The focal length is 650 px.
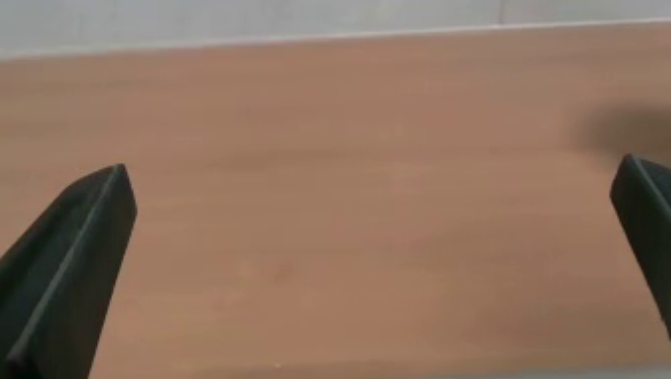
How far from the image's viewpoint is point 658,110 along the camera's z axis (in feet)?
2.13

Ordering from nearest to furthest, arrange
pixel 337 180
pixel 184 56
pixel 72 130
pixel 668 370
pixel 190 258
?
pixel 668 370 < pixel 190 258 < pixel 337 180 < pixel 72 130 < pixel 184 56

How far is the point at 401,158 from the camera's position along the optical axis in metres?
0.58

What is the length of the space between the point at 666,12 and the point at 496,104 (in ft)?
1.31

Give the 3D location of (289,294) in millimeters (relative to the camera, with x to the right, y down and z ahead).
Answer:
(-30, 69, 422)

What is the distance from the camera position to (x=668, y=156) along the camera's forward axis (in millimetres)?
558

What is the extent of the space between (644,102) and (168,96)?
509 millimetres

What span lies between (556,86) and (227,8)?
1.412 feet

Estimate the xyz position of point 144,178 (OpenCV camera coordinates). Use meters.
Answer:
(-0.166, -0.009, 0.560)

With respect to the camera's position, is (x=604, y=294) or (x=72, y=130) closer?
(x=604, y=294)

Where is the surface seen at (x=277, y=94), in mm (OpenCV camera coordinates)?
(-64, -104, 717)

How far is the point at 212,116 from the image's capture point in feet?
2.20

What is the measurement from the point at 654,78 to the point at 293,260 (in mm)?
500

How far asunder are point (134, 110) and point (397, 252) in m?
0.37

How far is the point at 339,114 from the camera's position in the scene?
0.66 metres

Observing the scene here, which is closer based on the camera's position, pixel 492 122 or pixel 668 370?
pixel 668 370

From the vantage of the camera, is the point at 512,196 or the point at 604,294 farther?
the point at 512,196

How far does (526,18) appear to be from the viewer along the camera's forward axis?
89.0 centimetres

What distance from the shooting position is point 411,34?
0.89 meters

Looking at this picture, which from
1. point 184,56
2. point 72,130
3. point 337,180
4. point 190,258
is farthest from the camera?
point 184,56

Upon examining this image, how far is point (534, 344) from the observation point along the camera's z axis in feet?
1.24

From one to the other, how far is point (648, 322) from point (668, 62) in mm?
482

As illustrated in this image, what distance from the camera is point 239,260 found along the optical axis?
45.6 cm
